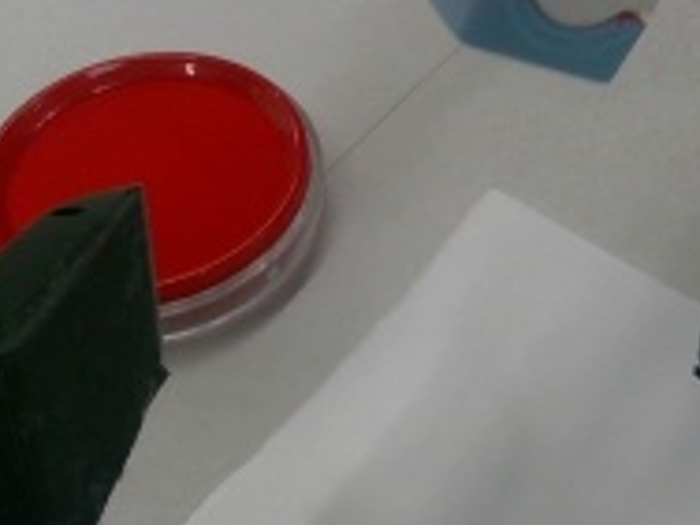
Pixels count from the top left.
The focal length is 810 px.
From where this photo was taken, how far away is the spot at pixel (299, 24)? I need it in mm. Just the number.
239
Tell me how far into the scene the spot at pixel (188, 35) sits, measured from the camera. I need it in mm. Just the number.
238
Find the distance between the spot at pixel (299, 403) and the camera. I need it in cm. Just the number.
16.4
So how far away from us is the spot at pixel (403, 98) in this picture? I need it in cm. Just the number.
21.8
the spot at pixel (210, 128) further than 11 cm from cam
Yes.
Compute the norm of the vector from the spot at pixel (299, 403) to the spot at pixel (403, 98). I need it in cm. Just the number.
9.3
